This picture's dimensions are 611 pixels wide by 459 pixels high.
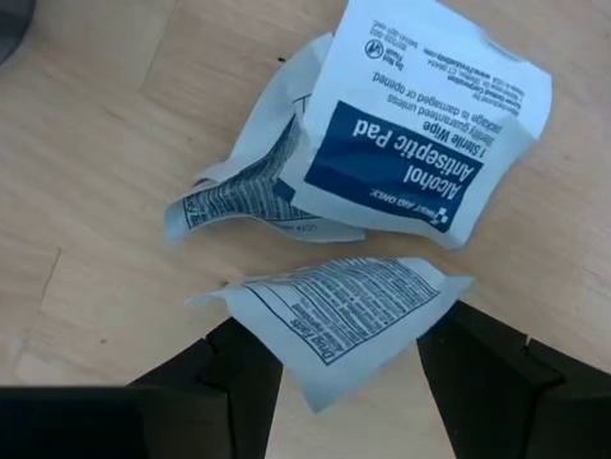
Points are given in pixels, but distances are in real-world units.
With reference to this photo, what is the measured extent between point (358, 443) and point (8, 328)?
0.110 metres

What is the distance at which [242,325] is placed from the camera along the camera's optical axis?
0.079m

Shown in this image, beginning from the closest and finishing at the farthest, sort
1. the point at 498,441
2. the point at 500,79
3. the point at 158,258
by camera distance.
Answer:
the point at 498,441 < the point at 500,79 < the point at 158,258

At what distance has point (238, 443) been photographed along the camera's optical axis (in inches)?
2.46

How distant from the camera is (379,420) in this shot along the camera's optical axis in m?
0.120

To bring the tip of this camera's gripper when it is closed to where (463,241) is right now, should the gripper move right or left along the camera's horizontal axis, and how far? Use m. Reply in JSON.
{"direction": "right", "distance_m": 0.027}

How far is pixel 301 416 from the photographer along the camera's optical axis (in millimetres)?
122

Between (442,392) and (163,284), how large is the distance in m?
0.076

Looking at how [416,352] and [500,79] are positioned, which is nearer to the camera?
[500,79]

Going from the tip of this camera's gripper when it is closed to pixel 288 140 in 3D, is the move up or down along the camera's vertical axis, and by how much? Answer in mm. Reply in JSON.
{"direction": "up", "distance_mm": 38}

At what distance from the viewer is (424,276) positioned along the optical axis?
0.095 m

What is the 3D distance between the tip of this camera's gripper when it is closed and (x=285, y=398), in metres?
0.037

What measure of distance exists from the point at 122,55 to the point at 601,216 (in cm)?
12.3

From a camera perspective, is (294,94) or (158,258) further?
(158,258)

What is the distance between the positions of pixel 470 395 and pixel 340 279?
3.4cm

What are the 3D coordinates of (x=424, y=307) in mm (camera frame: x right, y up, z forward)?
(25, -16, 86)

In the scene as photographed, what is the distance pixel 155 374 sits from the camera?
61 millimetres

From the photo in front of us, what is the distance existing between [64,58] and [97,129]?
0.018 m

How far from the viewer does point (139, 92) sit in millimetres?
100

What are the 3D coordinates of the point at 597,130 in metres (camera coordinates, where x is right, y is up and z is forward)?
(0.068, 0.023, 0.095)

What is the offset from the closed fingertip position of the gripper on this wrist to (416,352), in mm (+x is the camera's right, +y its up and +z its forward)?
(20, -15, 4)

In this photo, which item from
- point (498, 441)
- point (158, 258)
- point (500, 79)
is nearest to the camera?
point (498, 441)

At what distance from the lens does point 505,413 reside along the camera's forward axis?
0.210 ft

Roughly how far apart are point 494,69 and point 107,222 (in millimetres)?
102

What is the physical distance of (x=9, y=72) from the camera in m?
0.101

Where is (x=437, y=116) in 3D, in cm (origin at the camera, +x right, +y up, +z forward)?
(2.8, 2.4, 8.7)
